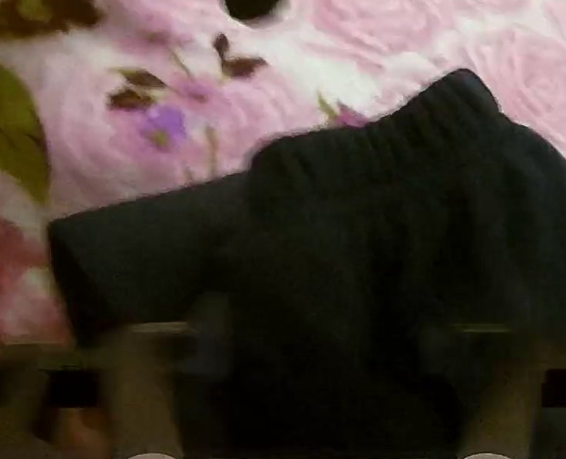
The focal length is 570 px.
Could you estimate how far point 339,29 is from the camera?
347 millimetres

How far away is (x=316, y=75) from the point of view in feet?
1.037

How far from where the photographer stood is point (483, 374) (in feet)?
0.260

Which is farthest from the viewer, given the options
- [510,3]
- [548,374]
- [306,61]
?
[510,3]

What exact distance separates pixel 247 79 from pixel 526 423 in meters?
0.252

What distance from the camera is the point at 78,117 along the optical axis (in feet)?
0.801

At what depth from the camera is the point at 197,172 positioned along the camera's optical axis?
0.842 ft

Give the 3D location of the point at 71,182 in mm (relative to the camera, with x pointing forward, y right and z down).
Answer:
(231, -88, -18)

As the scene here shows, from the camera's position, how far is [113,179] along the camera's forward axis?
239mm

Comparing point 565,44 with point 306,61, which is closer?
point 306,61

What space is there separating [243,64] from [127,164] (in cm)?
9.0

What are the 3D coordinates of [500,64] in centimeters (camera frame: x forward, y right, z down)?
(39.5, 16.1, -12.0)

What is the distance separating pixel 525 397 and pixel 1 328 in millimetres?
187

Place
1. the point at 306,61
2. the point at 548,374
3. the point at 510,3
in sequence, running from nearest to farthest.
the point at 548,374 < the point at 306,61 < the point at 510,3

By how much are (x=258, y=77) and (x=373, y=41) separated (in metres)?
0.101

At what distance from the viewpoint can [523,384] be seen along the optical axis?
0.075 meters

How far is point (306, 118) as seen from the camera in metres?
0.295

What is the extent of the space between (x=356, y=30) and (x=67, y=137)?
7.93 inches

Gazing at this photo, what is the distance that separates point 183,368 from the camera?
8.4 cm

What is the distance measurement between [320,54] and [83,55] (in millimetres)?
140

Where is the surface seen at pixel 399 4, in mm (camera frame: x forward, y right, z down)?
(382, 82, -158)

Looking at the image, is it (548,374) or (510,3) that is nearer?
(548,374)
